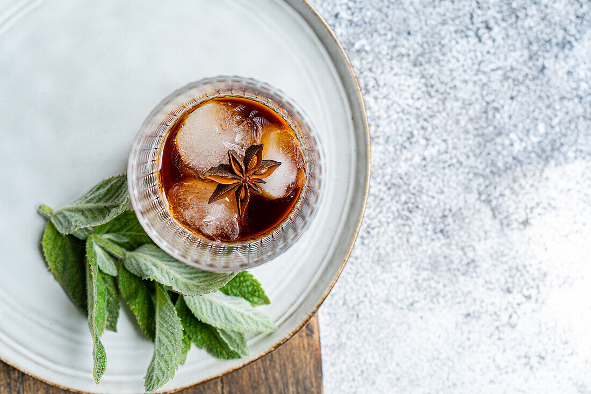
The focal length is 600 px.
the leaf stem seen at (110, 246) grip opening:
0.2in
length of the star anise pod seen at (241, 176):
1.4in
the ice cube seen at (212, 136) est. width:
1.4in
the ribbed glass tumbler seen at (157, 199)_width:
3.5in
